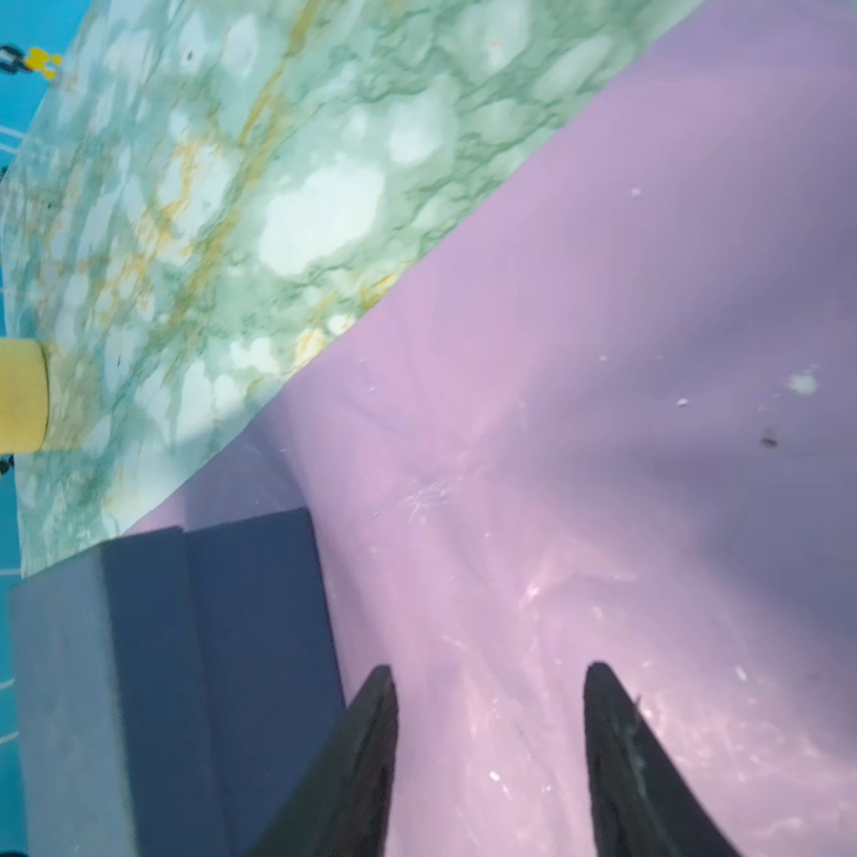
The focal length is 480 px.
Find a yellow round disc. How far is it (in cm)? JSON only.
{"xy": [8, 393], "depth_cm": 41.1}
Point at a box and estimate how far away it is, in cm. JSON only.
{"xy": [178, 668], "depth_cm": 14.9}
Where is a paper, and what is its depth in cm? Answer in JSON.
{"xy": [728, 445], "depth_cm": 11.3}
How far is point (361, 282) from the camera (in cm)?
18.6
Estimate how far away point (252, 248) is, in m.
0.231
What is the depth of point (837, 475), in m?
0.101
